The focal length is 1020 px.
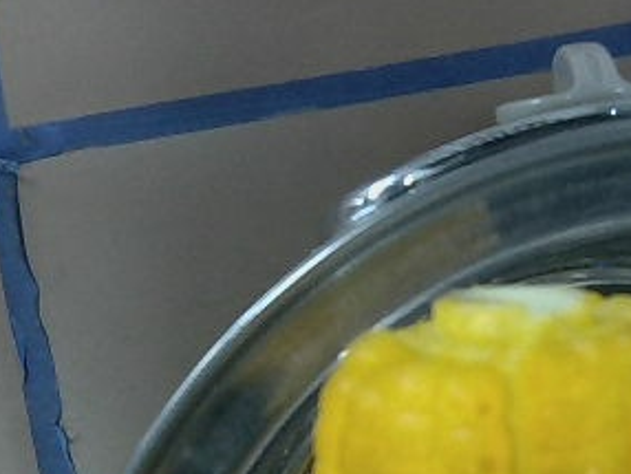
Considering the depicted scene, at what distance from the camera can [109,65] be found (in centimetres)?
31.4

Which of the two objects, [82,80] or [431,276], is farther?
[82,80]

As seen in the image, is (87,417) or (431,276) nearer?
(431,276)

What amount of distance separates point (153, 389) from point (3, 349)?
4.4cm

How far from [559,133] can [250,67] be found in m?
0.153

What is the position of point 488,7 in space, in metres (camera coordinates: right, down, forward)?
(0.052, -0.069, 0.311)

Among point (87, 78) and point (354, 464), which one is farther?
point (87, 78)

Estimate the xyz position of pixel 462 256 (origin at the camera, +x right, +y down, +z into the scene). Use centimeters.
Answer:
(2.6, 0.3, 17.9)

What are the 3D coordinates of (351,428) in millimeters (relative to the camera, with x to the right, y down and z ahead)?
(4, 22, 119)

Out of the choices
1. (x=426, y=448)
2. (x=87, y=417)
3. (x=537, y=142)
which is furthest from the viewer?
(x=87, y=417)

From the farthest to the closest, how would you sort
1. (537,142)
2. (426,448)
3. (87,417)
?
(87,417), (537,142), (426,448)

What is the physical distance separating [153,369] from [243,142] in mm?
72

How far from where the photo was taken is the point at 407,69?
0.310m

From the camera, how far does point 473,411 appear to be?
0.112 metres

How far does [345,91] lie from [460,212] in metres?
0.143

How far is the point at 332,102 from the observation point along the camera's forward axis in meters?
0.311

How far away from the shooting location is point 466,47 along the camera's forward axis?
0.310 meters

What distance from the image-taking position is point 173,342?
1.012 feet

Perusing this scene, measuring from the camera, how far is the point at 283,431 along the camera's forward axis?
185 millimetres

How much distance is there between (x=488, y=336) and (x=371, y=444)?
0.019 meters

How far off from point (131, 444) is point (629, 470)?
0.220 m

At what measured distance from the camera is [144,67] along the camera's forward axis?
1.029ft

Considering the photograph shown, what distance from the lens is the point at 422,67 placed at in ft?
1.018
